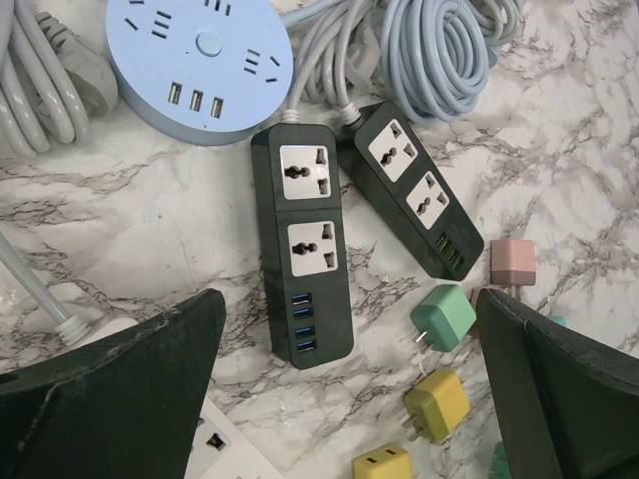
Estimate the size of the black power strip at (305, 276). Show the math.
Actual span ≈ 15.7 cm
Opposite edges: (291, 123), (314, 366)
Span in pixels = √((314 − 291)² + (366 − 123)²) = 244 px
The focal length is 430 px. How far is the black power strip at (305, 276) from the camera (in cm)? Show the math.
Distance from the camera = focal length × actual span / span in pixels = 430 × 15.7 / 244 = 27.7 cm
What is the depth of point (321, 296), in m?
0.29
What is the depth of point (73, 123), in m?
0.22
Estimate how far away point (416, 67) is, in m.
0.32
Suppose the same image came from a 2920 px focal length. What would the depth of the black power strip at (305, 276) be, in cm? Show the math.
Distance from the camera = focal length × actual span / span in pixels = 2920 × 15.7 / 244 = 187.9 cm
